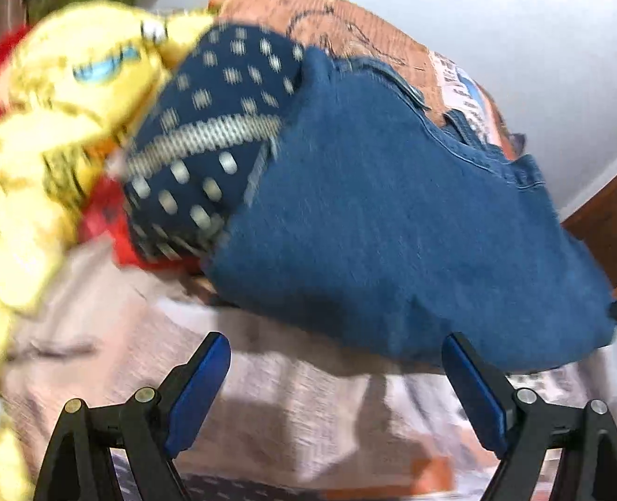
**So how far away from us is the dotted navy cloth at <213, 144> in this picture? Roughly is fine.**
The distance from the camera to the dotted navy cloth at <213, 144> comes out to 5 inches.

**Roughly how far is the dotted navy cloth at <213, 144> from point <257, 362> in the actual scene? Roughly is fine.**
The direct distance between the dotted navy cloth at <213, 144> and point <257, 362> works out to 5 inches.

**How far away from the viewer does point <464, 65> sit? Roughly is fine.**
Along the camera's viewing axis, point <464, 65> is 40 inches out.

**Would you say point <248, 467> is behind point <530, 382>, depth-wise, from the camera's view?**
no

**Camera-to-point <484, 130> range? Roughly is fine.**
The range from the camera to point <484, 130> is 15 inches.

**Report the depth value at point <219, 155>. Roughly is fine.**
The camera sees point <219, 155> at a depth of 5 inches.

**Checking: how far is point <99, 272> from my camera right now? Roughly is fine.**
Along the camera's viewing axis, point <99, 272> is 7 inches out.

